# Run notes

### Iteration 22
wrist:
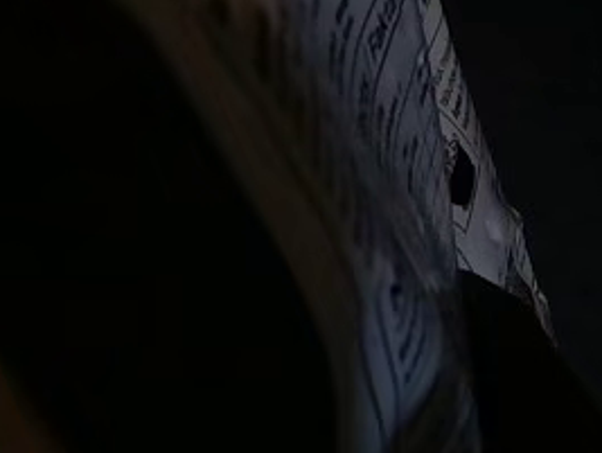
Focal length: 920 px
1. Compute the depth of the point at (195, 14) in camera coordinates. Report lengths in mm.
47

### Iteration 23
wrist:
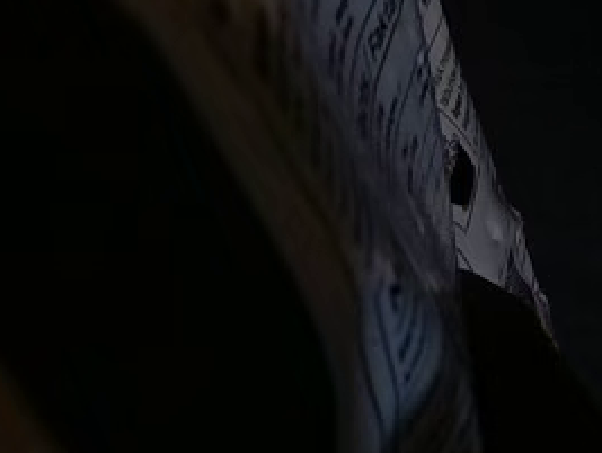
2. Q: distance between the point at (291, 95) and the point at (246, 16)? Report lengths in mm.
6
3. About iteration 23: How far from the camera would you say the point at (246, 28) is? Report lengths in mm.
54
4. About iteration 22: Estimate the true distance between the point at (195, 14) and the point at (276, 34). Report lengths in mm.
7
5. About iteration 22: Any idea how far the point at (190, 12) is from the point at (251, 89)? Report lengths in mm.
6
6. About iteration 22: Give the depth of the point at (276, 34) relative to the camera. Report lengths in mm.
52
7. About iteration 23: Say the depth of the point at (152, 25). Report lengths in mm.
48
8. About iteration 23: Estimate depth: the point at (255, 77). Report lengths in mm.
54
